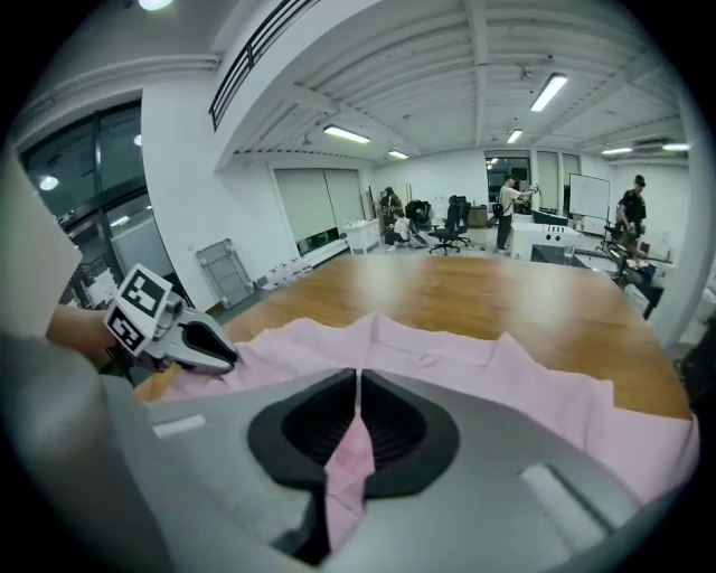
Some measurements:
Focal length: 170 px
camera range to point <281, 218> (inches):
132.9
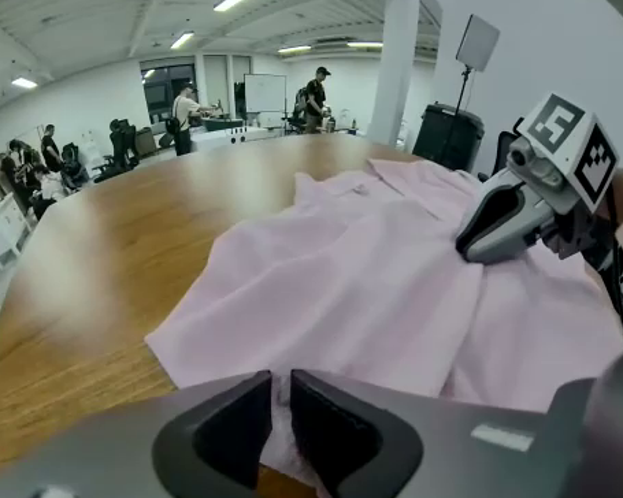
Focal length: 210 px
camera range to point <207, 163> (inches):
15.4
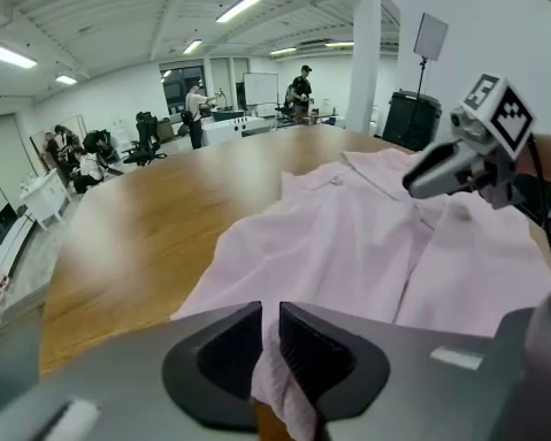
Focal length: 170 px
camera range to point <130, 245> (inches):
7.8
